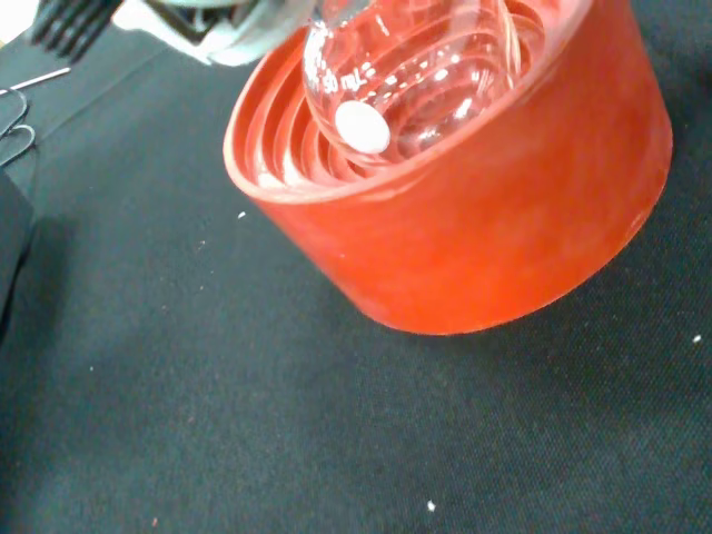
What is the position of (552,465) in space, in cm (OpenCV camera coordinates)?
(3.6, 3.7, 12.7)

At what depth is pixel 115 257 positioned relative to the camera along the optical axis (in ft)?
0.91

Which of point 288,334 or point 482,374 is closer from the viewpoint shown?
point 482,374

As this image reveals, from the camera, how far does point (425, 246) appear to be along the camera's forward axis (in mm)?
134

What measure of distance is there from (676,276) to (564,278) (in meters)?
0.02

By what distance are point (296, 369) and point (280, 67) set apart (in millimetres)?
82

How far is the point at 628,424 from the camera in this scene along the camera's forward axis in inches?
4.88

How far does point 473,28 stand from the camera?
14.5 cm

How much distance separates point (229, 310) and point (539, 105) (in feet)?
0.41

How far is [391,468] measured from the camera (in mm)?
145

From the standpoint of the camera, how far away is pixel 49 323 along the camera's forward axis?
0.27 meters

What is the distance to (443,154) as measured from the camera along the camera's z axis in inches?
4.63

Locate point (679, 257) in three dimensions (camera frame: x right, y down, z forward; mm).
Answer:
(65, -2, 139)

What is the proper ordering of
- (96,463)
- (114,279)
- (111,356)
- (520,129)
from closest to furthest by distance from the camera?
(520,129), (96,463), (111,356), (114,279)

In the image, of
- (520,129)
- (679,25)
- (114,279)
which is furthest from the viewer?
(114,279)

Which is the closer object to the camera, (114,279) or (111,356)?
(111,356)

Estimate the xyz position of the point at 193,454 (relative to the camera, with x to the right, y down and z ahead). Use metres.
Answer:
(-0.044, 0.050, 0.182)

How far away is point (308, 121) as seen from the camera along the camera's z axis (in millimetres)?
181

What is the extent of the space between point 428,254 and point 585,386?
40mm

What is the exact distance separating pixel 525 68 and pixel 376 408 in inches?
3.26

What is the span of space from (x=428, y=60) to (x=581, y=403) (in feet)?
0.25

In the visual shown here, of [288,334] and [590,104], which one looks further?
[288,334]

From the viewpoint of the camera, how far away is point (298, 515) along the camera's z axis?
151mm
